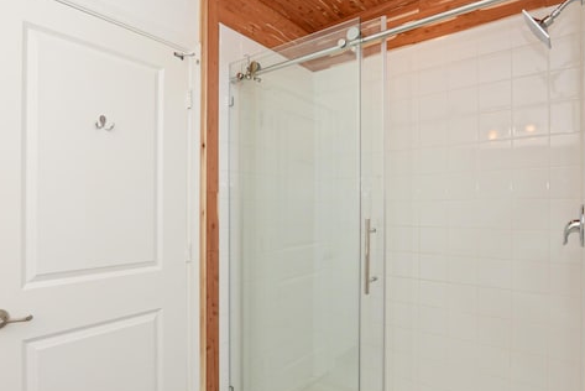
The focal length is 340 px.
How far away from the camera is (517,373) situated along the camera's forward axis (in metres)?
1.76

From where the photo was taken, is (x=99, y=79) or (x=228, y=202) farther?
(x=228, y=202)

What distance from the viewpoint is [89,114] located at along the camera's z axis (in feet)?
4.24

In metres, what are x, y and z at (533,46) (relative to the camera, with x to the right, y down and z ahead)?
(1.21, -0.75, 1.75)

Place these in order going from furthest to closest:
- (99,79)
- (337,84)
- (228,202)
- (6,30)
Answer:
1. (228,202)
2. (337,84)
3. (99,79)
4. (6,30)

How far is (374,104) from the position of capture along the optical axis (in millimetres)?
1448

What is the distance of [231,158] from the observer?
188 centimetres

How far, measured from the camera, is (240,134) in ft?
6.23

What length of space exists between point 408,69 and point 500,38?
19.4 inches

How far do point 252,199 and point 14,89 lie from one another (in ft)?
3.67

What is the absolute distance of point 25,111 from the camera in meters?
1.14

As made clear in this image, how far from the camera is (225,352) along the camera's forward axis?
1.81 metres

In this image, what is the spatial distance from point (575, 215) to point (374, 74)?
3.86ft

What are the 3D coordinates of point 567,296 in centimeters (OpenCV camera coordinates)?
(130, 48, 165)

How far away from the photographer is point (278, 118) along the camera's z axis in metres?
1.82

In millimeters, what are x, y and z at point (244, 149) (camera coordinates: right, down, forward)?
(-274, -262, 1903)

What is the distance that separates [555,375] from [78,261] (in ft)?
7.23

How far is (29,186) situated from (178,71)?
2.66 feet

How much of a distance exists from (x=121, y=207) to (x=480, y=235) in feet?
5.96

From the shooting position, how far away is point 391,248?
219 cm

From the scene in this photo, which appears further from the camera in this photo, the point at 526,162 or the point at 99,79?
the point at 526,162

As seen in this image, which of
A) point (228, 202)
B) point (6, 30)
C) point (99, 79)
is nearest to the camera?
point (6, 30)

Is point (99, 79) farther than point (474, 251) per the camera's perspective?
No
